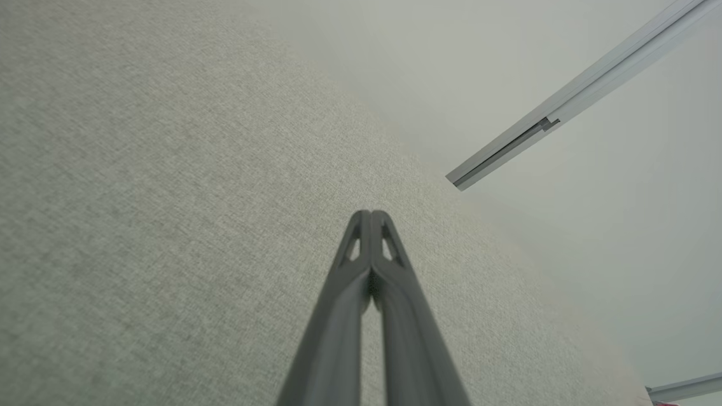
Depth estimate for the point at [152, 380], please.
In camera coordinates, the point at [152, 380] has a depth of 12.9 cm.
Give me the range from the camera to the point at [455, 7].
From the look of it, the point at [455, 7] is 56.1 cm from the camera.
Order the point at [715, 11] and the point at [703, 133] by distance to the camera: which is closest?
Between the point at [715, 11] and the point at [703, 133], the one more in the foreground is the point at [715, 11].
